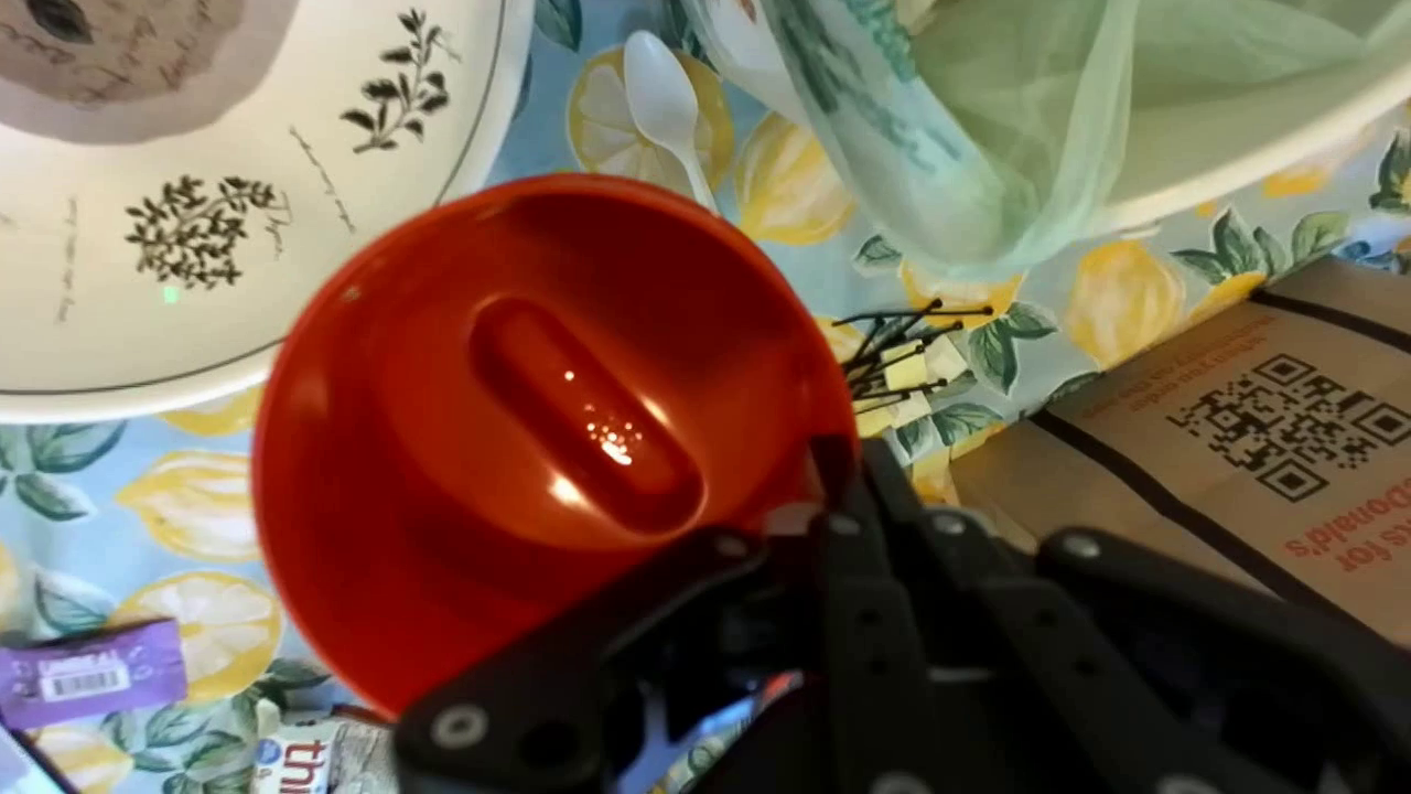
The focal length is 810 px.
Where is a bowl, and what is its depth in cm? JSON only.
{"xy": [529, 440], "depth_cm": 20.7}
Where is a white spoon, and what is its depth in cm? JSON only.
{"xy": [660, 94], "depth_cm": 36.1}
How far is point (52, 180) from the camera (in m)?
0.308
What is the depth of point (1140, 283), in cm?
46.9
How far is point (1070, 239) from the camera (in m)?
0.202
